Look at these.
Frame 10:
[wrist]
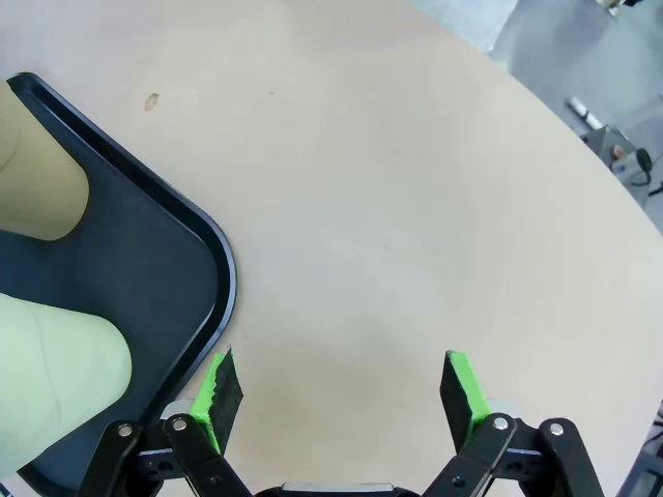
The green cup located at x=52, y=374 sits 12 centimetres from the camera.
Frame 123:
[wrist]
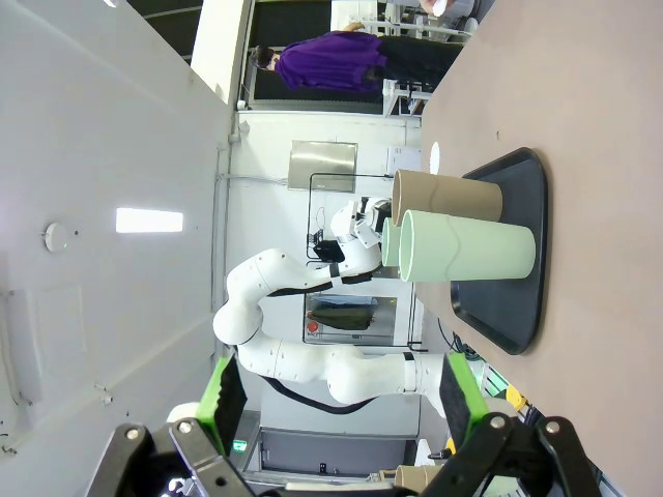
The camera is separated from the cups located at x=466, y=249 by 40 centimetres.
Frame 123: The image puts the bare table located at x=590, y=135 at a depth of 29 centimetres.
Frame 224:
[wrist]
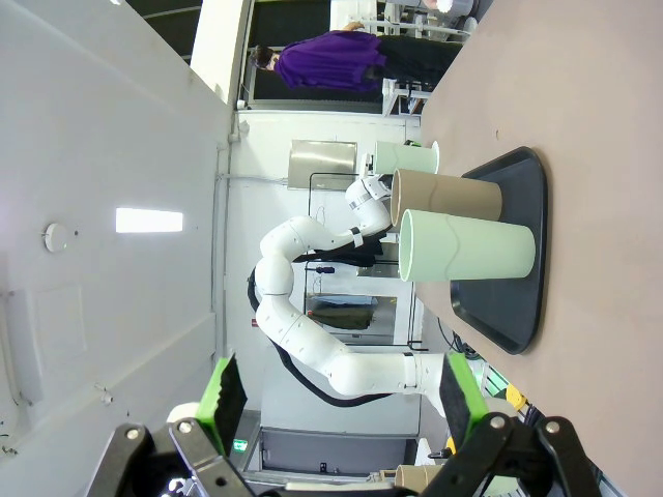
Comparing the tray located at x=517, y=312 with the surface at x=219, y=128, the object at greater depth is the surface at x=219, y=128.
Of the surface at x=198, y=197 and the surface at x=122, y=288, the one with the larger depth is the surface at x=198, y=197.
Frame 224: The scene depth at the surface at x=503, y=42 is 47 centimetres.
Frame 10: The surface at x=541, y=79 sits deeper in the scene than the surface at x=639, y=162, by 57 centimetres.
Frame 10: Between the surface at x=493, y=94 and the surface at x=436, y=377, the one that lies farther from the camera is the surface at x=493, y=94.
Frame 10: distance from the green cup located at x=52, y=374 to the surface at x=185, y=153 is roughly 18 centimetres
